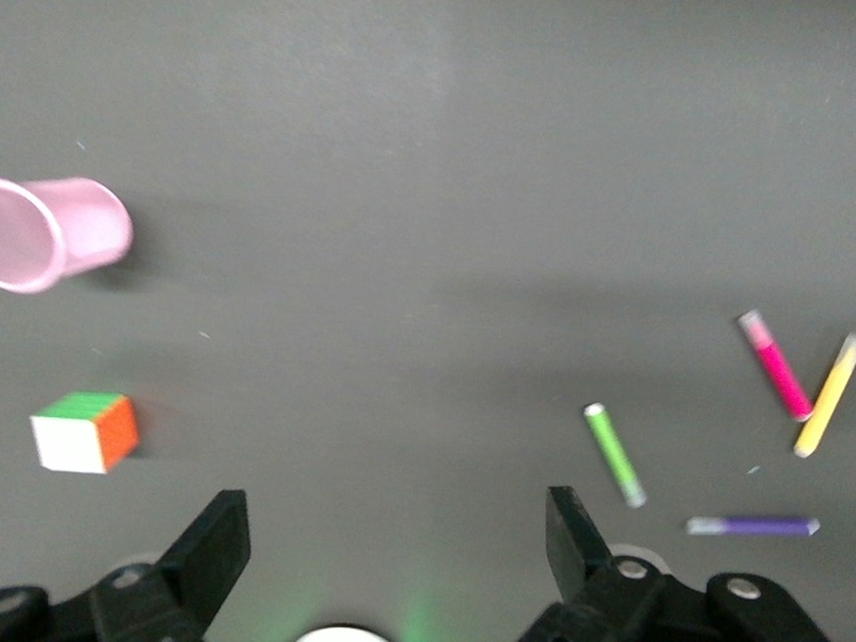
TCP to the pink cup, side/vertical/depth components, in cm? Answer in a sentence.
The hand-frame displacement from the fingertips to the pink cup is 29.4 cm to the left, 12.2 cm up and 27.5 cm forward.
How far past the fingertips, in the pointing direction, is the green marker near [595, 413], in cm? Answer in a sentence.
The axial distance from the jaws to the green marker is 36.3 cm.
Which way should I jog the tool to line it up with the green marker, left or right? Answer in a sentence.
Relative to my fingers, the green marker is on my right.
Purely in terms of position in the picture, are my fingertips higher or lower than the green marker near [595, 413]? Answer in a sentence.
The fingertips are lower in the picture.
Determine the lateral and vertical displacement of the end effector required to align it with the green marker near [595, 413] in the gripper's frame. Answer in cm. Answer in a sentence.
To center the green marker near [595, 413] on the tool axis, the gripper moves 17.7 cm to the right and 5.9 cm down.
